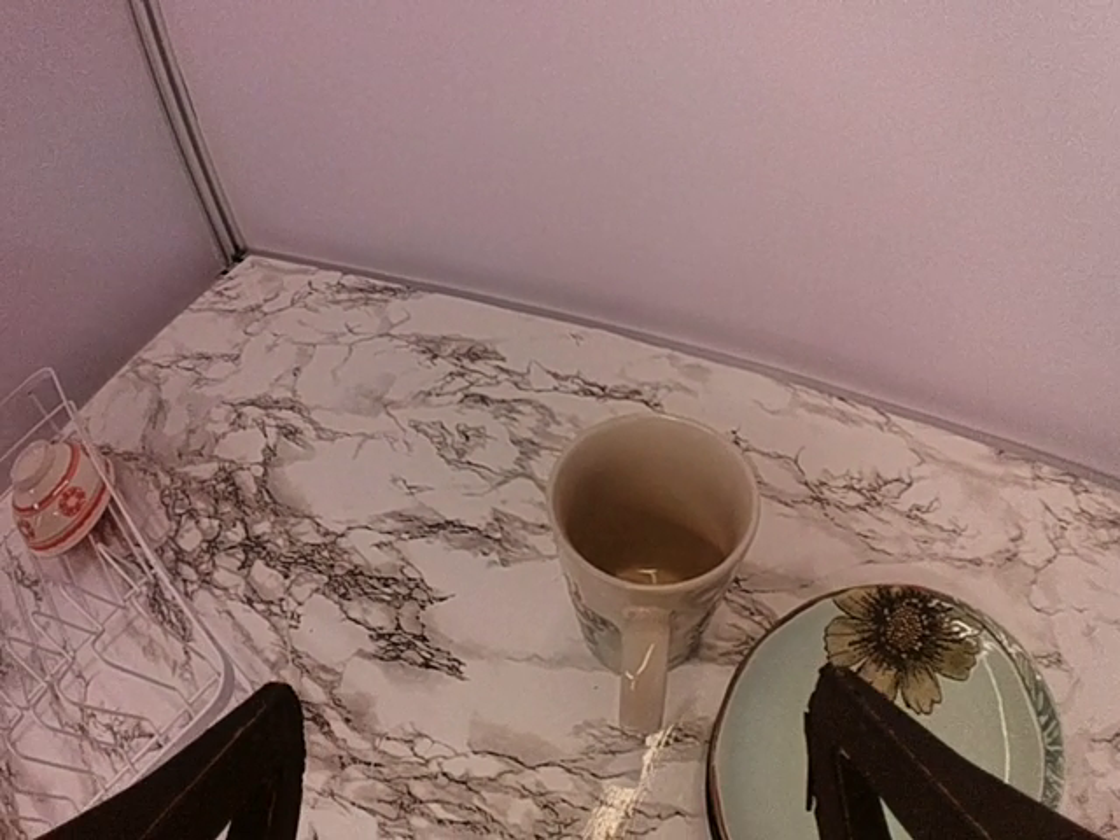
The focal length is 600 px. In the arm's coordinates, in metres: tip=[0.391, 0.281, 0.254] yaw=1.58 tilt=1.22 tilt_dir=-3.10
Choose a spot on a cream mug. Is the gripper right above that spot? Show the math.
Cream mug: at (651, 494)
Where the gripper would land: (586, 829)
Gap right in the image ~ 0.041 m
Gap up in the image ~ 0.151 m
Image right, in the arm's axes = (cos(yaw), sin(yaw)) = (cos(1.58), sin(1.58)) = (-0.009, 1.000)
Image up, in the arm's axes = (-sin(yaw), cos(yaw)) = (-1.000, -0.009)
Move = gap right * image right + gap up * image up = 0.041 * (-0.009, 1.000) + 0.151 * (-1.000, -0.009) = (-0.151, 0.040) m
New position = tip + move = (0.391, 0.281) + (-0.151, 0.040) = (0.240, 0.321) m
Length of the move = sqrt((-0.151)**2 + 0.040**2) = 0.156 m
Lined up (within 0.02 m)? 0.156 >= 0.02, so no
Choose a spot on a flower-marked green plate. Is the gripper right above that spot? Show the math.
Flower-marked green plate: at (935, 655)
Where the gripper would land: (586, 829)
Gap right in the image ~ 0.204 m
Gap up in the image ~ 0.063 m
Image right, in the arm's axes = (cos(yaw), sin(yaw)) = (cos(1.58), sin(1.58)) = (-0.009, 1.000)
Image up, in the arm's axes = (-sin(yaw), cos(yaw)) = (-1.000, -0.009)
Move = gap right * image right + gap up * image up = 0.204 * (-0.009, 1.000) + 0.063 * (-1.000, -0.009) = (-0.065, 0.203) m
New position = tip + move = (0.391, 0.281) + (-0.065, 0.203) = (0.326, 0.484) m
Length of the move = sqrt((-0.065)**2 + 0.203**2) = 0.213 m
Lined up (within 0.02 m)? 0.213 >= 0.02, so no
